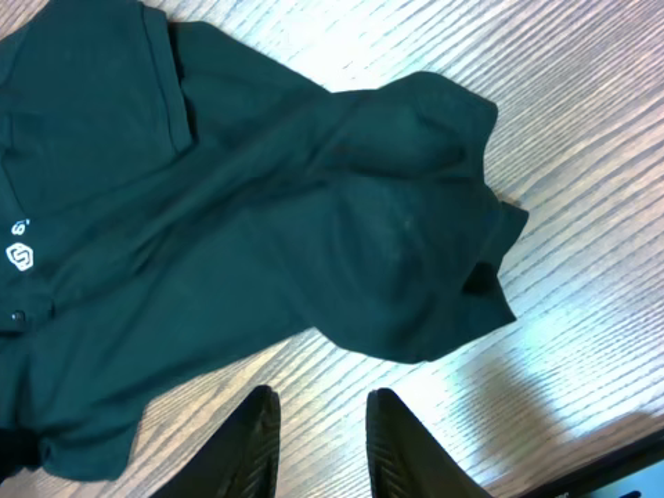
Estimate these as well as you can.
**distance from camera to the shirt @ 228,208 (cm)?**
33.7

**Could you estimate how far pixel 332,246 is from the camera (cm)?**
31.8

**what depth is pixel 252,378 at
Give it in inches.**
14.4

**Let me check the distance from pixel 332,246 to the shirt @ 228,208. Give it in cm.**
8.6

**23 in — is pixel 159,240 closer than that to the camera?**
Yes

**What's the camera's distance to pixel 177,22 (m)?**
0.314

